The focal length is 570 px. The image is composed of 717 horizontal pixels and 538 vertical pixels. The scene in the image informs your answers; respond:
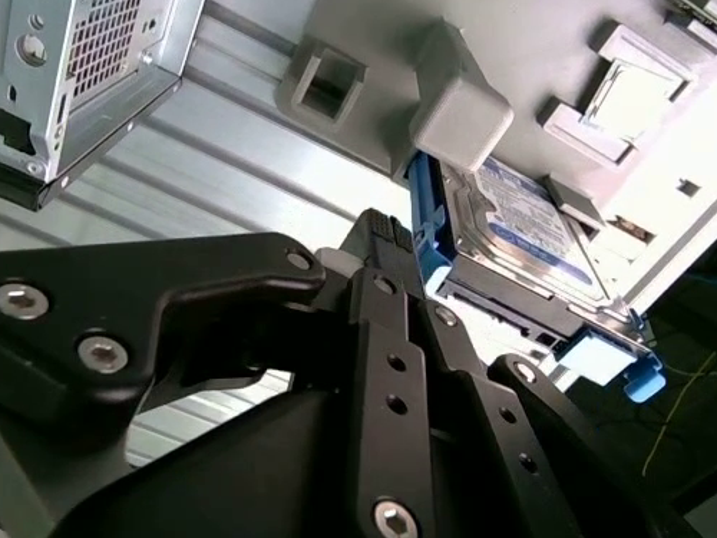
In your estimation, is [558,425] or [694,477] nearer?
[558,425]

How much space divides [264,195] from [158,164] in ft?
0.237

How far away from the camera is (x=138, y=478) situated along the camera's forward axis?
0.064 metres

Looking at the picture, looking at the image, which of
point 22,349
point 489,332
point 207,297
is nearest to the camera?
point 22,349

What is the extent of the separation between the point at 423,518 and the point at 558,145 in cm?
32.2

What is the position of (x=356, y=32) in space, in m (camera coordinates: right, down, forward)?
(-0.001, -0.133, 0.322)

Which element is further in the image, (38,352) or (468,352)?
(468,352)

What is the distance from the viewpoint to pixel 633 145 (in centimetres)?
33.8

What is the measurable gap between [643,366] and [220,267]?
210mm

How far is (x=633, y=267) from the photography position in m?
0.401

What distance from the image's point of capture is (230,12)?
1.060 feet

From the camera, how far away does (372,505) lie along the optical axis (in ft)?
0.212

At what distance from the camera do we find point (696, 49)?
1.037 ft

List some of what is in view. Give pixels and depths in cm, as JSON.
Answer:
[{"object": "disk", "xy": [529, 227], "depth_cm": 27.9}, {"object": "grey holder block", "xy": [462, 104], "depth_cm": 20.1}]

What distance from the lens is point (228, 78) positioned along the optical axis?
34.2 centimetres

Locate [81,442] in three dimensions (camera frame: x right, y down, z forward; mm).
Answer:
(-35, 22, 69)

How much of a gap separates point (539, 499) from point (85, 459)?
0.060 m

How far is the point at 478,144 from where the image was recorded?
208mm
